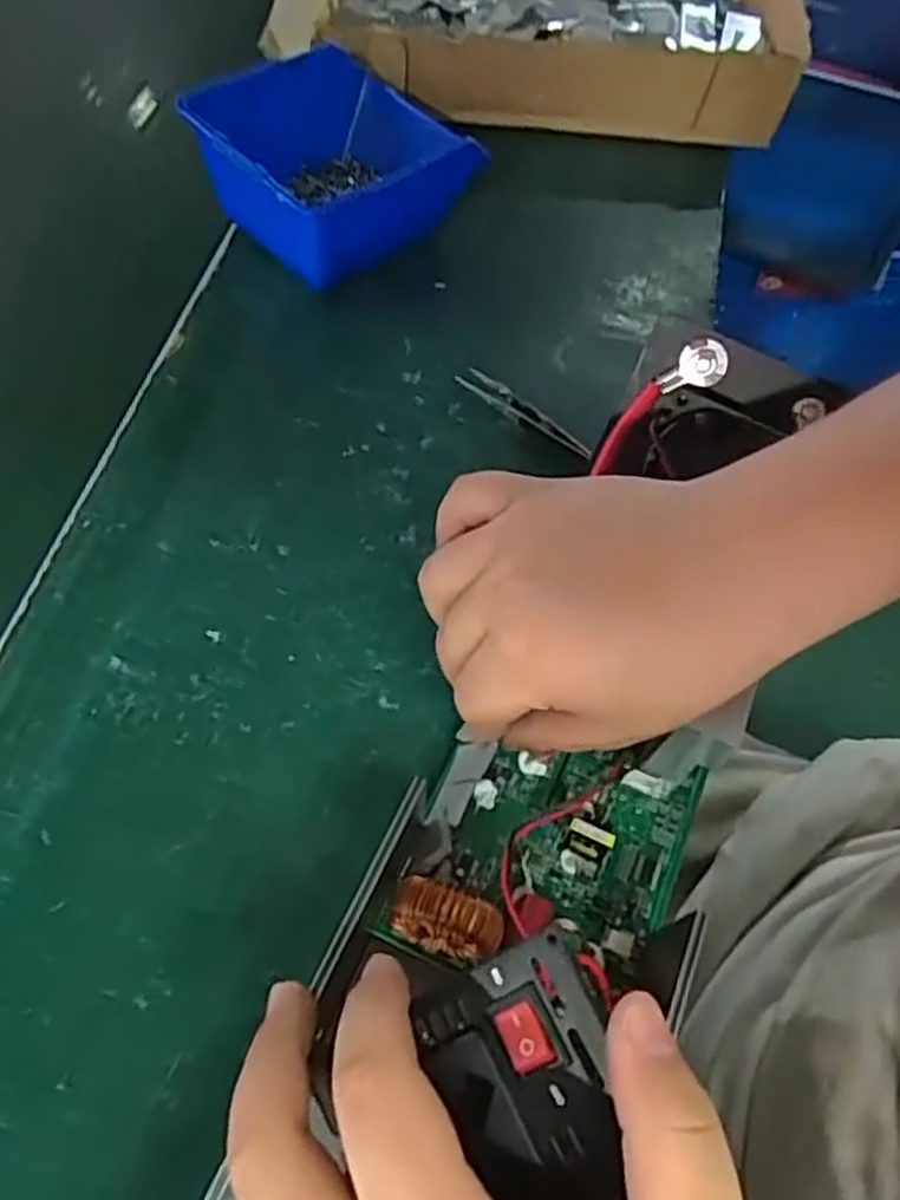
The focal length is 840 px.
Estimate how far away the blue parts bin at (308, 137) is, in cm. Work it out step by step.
Edges: (218, 79), (413, 240)
Physical size: about 14.6 cm
Size in pixels = sqrt((413 - 218)^2 + (240 - 79)^2) = 253 px
Distance from the camera = focal length * physical size / size in pixels = 840 * 14.6 / 253 = 48.5 cm
